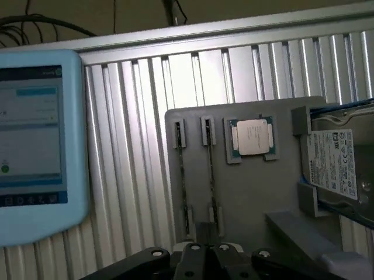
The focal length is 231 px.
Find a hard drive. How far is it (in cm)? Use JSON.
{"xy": [337, 163], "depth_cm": 21.8}
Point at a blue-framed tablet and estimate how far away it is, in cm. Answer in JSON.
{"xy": [34, 146], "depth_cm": 27.1}
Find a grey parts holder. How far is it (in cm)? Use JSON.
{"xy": [251, 193], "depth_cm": 29.5}
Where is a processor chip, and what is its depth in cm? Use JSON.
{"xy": [252, 137], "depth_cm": 28.1}
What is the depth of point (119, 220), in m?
0.302
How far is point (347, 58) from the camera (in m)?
0.302
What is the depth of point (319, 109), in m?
0.255
